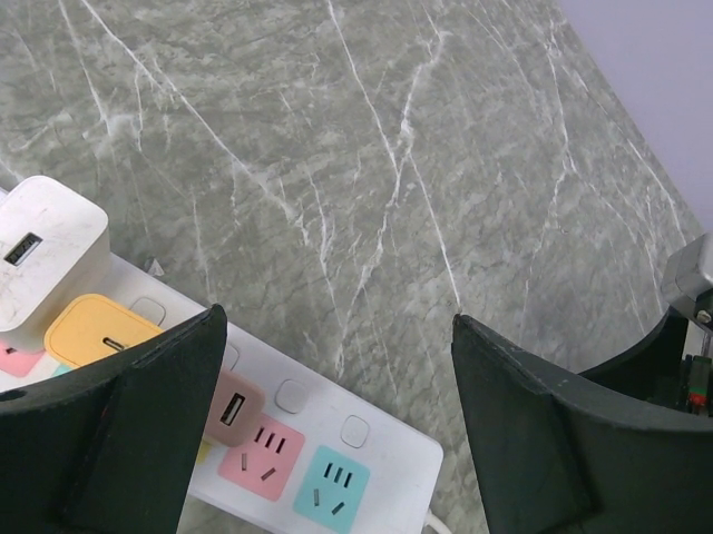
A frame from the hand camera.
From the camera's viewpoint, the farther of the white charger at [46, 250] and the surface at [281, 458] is the surface at [281, 458].
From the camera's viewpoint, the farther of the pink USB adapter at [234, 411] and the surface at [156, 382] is the pink USB adapter at [234, 411].
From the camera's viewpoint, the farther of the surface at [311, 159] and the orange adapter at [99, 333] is the surface at [311, 159].
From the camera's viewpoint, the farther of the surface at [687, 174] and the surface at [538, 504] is the surface at [687, 174].
